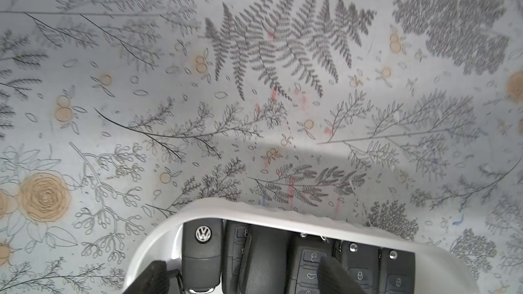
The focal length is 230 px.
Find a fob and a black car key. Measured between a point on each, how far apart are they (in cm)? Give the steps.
Fob: at (261, 285), depth: about 17.8 cm
Black car key: at (202, 230), depth: about 18.4 cm
Gap across the image: about 6.0 cm
Depth gap = 18.4 - 17.8 = 0.6 cm
Total distance = sqrt(gap across the image^2 + depth gap^2) = sqrt(6.0^2 + 0.6^2) = 6.0 cm
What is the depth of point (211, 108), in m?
0.199
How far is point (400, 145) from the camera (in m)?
0.220
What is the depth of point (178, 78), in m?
0.194
